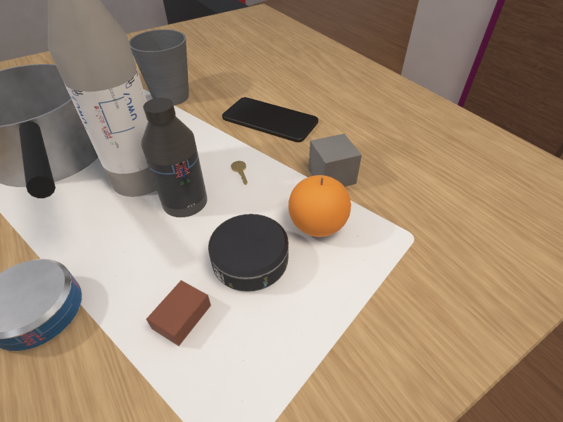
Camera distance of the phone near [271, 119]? 59.3 cm
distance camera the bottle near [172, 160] 39.2 cm
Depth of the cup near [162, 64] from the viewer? 57.6 cm
